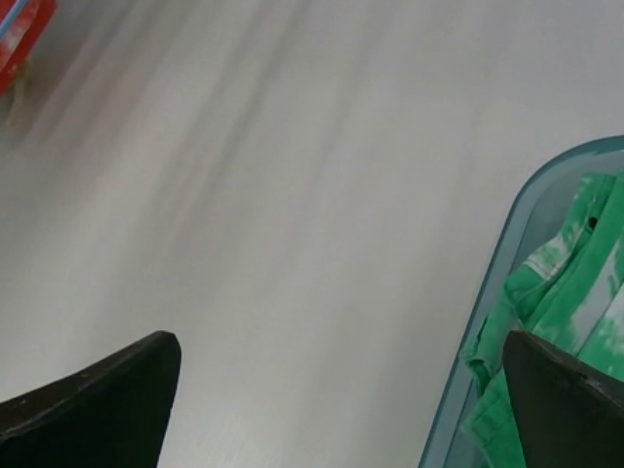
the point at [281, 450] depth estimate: 16.4 in.
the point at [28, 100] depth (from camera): 30.5 in.
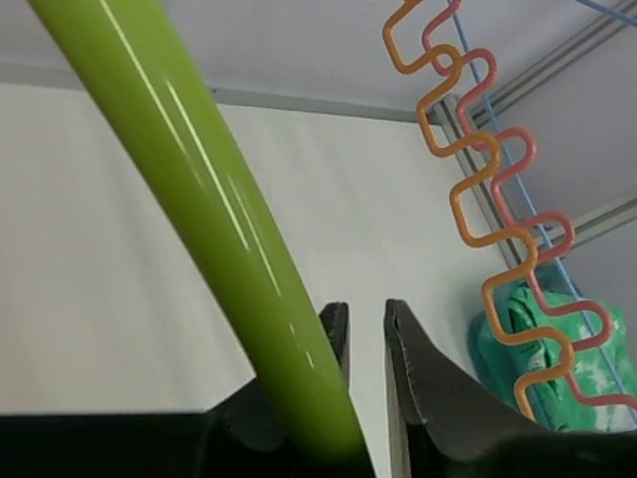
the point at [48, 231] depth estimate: 18.7 in.
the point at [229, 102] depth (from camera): 26.8 in.
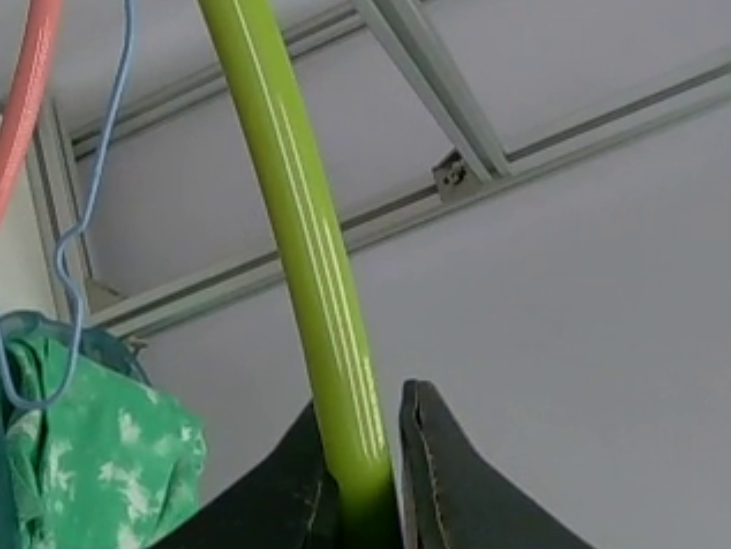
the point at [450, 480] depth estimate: 3.8 in.
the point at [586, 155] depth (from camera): 33.3 in.
